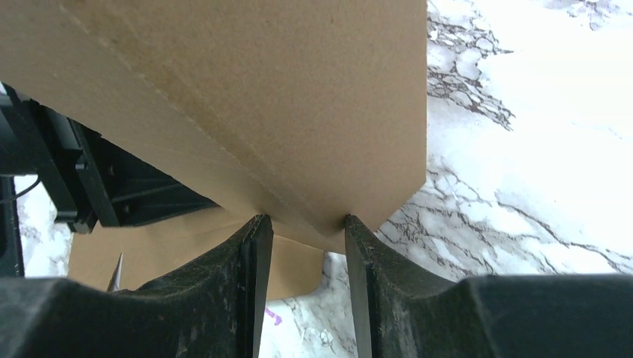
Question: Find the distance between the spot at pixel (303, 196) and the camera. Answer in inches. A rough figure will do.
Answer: It's about 5 inches away.

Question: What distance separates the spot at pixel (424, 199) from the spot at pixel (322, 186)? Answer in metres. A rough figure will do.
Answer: Somewhere around 0.09 metres.

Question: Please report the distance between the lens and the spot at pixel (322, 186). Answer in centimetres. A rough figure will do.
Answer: The spot at pixel (322, 186) sits about 13 centimetres away.

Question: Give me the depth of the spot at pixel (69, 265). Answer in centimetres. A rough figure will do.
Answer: Maybe 27 centimetres.

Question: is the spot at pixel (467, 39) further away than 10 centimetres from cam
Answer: yes

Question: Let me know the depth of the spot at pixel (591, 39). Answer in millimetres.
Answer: It's 192 millimetres away.

